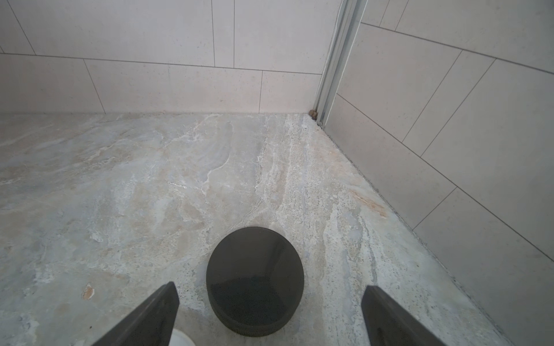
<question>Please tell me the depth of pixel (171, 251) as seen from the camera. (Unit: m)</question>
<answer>0.192 m</answer>
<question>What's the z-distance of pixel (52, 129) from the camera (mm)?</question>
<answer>307 mm</answer>
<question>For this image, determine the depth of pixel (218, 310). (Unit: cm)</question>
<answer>14.7 cm</answer>
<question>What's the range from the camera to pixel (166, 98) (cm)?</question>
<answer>39.7 cm</answer>
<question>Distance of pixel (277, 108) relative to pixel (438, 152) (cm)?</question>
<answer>33.1 cm</answer>
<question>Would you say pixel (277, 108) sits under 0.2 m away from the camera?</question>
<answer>no</answer>
